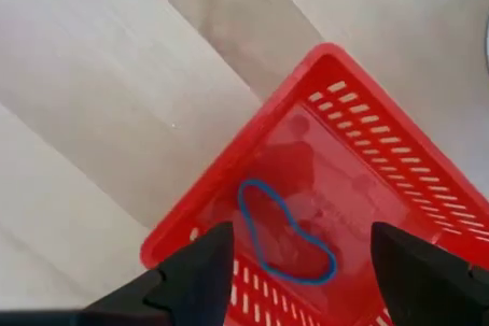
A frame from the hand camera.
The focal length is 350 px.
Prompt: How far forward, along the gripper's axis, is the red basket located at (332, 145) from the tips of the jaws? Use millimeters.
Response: 94mm

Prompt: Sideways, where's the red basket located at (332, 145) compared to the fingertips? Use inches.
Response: 0.8in to the right

